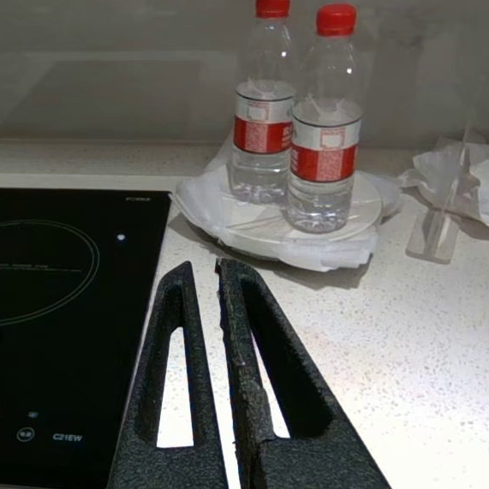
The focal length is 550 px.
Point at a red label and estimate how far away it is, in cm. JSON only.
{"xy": [319, 165], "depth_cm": 50.0}
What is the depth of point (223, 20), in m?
0.61
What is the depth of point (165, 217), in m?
0.63
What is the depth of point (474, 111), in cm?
64.3
